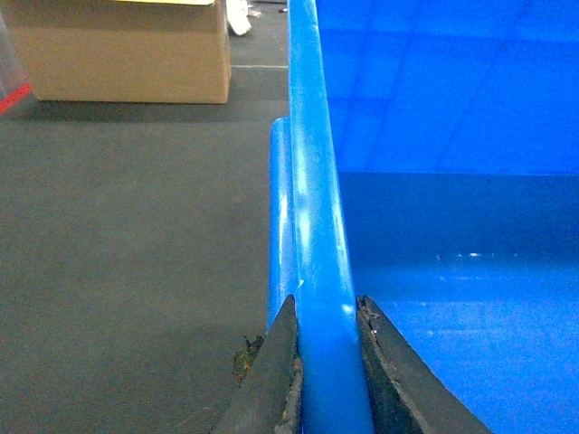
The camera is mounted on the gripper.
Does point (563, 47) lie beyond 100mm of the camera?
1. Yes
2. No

1.

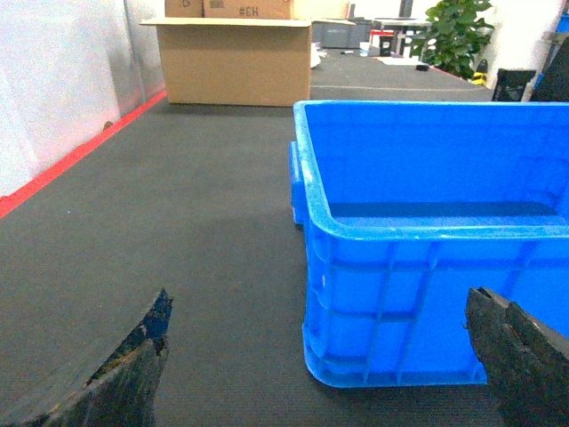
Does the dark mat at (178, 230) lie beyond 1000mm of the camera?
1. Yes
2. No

2.

